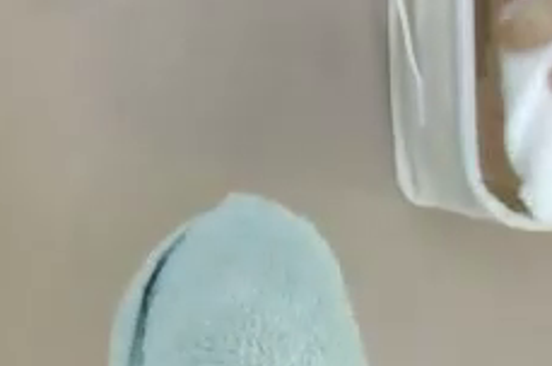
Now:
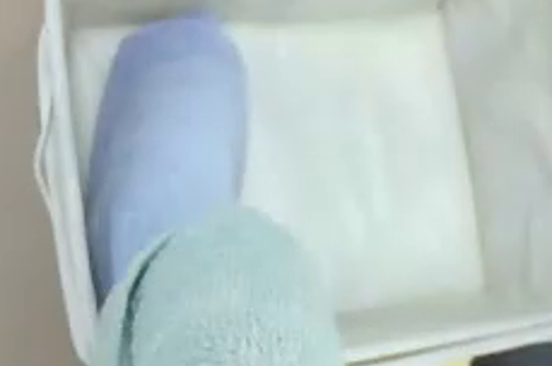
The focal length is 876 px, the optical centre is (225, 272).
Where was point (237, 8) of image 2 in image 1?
out of view
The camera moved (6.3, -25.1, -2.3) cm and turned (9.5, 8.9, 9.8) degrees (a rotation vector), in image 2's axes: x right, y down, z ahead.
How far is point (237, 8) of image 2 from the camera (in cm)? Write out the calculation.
Same point in image 1: out of view, so can't triangulate
Depth ≈ 51.3 cm
